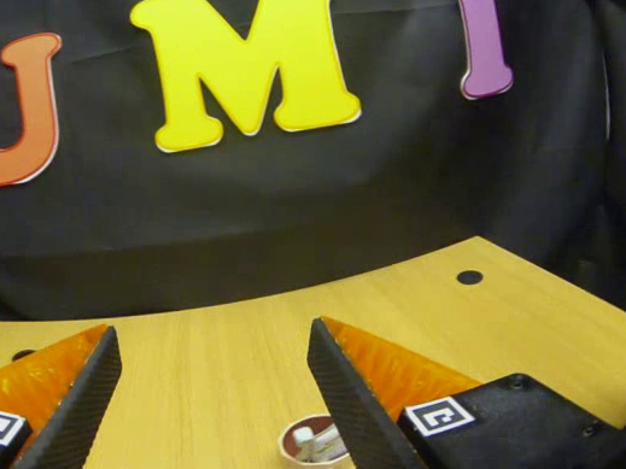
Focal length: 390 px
**If I'm looking through this camera, how far away is pixel 44,4?**
From where the picture was taken, pixel 44,4 is about 41 cm away.

**Say whether pixel 249,215 is located less than 36 cm from the camera that shot this. Reply YES or NO.**
NO

**How much distance lies between the wooden desk at 200,435 and pixel 451,414, point to point?**
The Euclidean distance from the wooden desk at 200,435 to pixel 451,414 measures 42 cm.

**Which one is closer to the lens, pixel 502,279 or the wooden desk at 200,435, in this image?**
Looking at pixel 502,279 and the wooden desk at 200,435, the camera sits closer to the wooden desk at 200,435.

**I need to know which of pixel 451,414 and pixel 174,39 is farther from the camera.**
When pixel 451,414 and pixel 174,39 are compared by camera distance, the farther is pixel 174,39.

**What's the range from the camera to pixel 326,46?**
The depth of pixel 326,46 is 55 cm.

**How far do you reckon pixel 357,62 is from pixel 326,46?**
Straight-line distance, pixel 357,62 to pixel 326,46: 6 cm.

**Pixel 249,215 is how far from pixel 502,279?**
Measured point to point, pixel 502,279 and pixel 249,215 are 47 cm apart.

